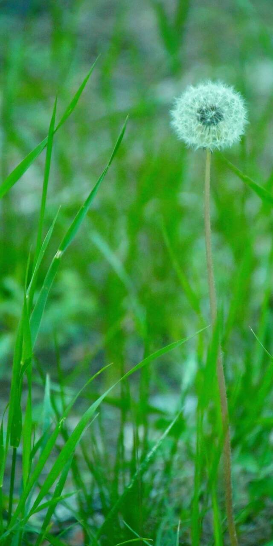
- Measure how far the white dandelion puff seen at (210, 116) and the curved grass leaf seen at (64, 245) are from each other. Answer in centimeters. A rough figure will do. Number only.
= 11
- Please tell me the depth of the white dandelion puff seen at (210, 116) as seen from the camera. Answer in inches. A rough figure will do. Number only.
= 20
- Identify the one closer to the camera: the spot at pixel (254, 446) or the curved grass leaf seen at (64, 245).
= curved grass leaf seen at (64, 245)
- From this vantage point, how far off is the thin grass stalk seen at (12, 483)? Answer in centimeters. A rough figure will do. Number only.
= 52
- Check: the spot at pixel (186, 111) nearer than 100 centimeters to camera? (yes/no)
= yes
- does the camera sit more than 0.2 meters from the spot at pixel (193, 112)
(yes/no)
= yes
